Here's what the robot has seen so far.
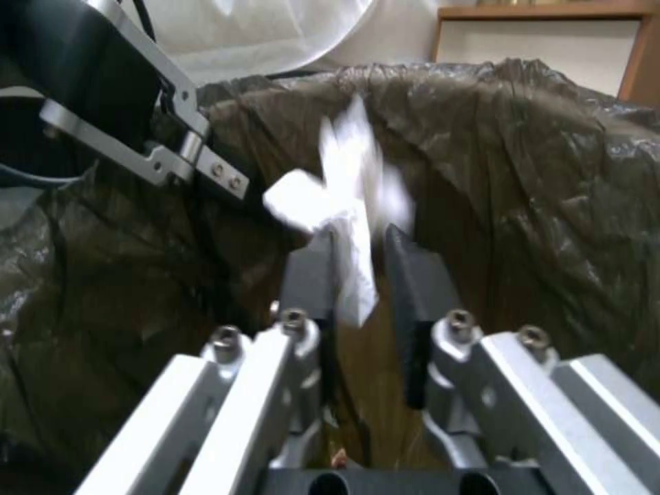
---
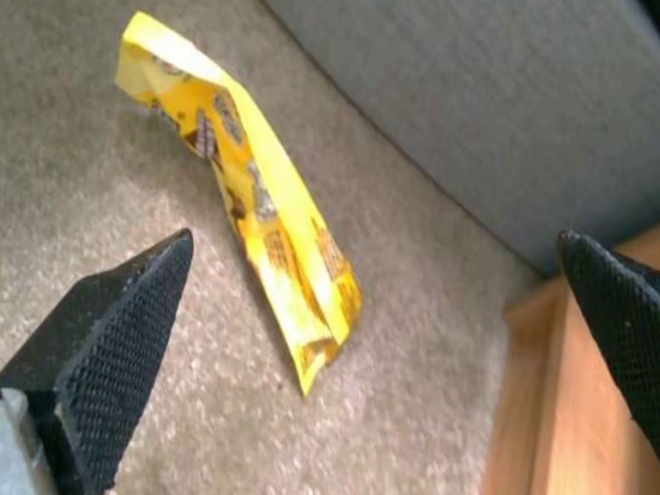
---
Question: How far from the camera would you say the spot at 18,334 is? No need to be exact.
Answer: about 229 mm

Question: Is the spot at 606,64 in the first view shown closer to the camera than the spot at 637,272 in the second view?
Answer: no

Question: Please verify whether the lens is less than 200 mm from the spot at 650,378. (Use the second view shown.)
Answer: yes

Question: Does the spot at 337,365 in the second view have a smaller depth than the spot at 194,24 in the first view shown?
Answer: yes

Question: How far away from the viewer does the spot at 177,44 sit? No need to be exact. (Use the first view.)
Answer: about 470 mm

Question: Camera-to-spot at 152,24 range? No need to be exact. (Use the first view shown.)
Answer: about 452 mm

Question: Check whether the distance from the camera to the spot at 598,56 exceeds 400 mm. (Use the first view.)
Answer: yes

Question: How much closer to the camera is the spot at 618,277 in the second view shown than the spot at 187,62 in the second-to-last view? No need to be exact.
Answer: 392 mm

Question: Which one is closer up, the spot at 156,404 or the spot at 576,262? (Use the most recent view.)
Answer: the spot at 576,262

